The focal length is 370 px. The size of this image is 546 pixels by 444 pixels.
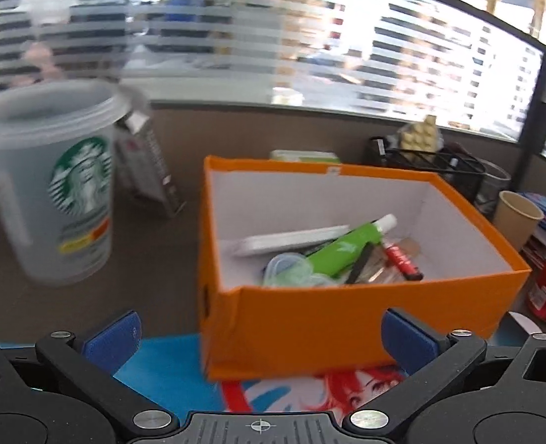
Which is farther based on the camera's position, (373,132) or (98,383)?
(373,132)

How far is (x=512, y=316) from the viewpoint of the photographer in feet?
1.236

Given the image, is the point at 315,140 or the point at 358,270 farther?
the point at 315,140

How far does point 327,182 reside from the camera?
1.343 ft

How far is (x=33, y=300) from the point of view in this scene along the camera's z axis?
29.8 centimetres

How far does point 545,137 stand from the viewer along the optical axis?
23.17 inches

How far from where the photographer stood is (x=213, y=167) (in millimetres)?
373

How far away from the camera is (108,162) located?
0.311 m

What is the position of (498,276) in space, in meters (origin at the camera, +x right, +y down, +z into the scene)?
(0.190, 0.046, 0.268)

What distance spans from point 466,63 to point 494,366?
0.583 m

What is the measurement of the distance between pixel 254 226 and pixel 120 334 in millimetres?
310

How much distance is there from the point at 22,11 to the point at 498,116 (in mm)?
775

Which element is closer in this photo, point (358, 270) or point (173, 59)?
point (358, 270)

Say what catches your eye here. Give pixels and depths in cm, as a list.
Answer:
- grey desk (143, 261): 37.6 cm
- orange cardboard box (341, 276): 36.0 cm

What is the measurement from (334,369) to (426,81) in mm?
448

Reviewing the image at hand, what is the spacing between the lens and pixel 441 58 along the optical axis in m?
0.492

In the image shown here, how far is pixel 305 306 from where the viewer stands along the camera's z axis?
23.2 centimetres

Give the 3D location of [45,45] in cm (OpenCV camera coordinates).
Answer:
(-27.6, -21.6, 35.2)
